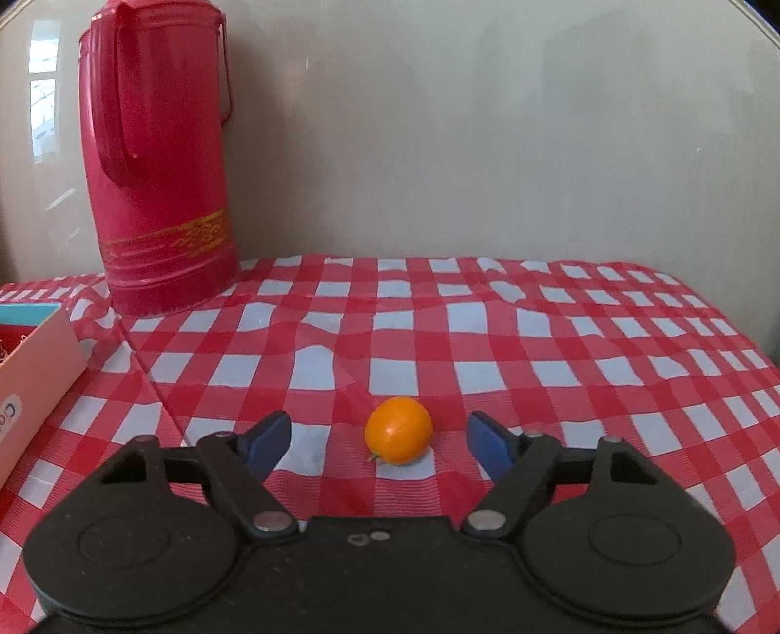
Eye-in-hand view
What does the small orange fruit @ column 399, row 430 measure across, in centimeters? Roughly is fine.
3

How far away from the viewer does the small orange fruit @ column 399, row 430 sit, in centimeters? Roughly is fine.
16

